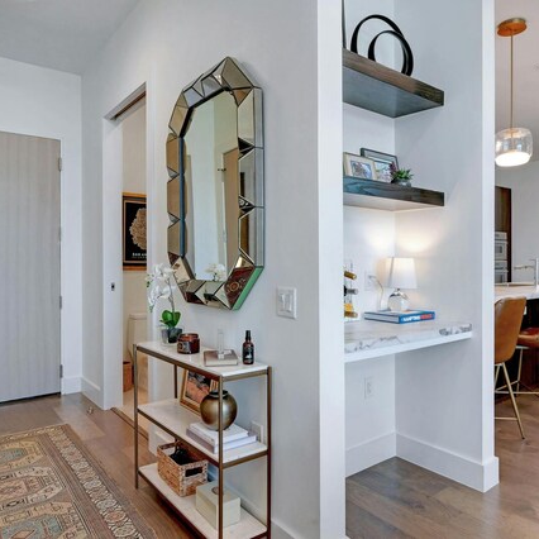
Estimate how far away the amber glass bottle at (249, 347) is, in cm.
191.0
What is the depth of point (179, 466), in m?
2.167
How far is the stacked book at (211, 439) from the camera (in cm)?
188.4
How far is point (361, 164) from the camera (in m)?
2.391
